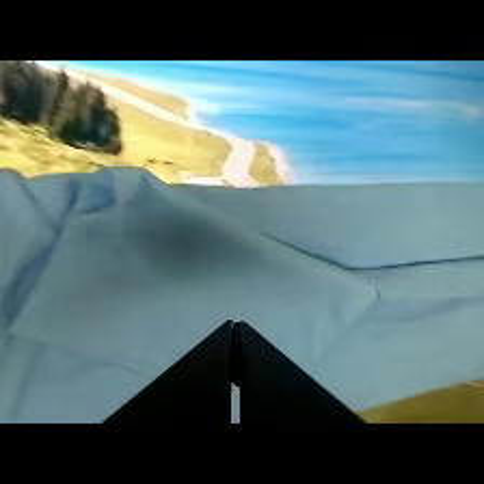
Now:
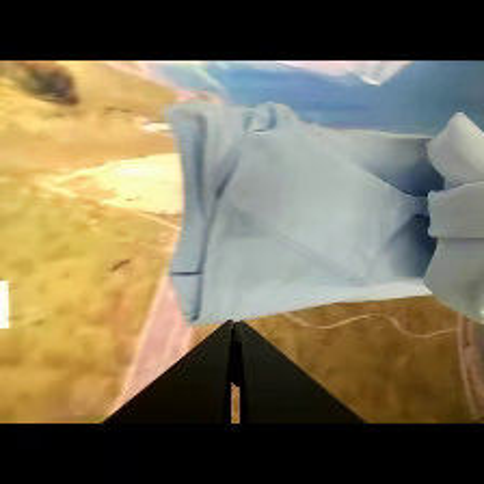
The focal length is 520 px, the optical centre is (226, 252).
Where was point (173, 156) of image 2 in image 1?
hidden
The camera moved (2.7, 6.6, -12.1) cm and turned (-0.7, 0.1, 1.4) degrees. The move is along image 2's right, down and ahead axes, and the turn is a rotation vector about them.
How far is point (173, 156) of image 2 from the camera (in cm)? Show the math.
In image 1: hidden, so can't triangulate
Estimated depth ≈ 46.7 cm
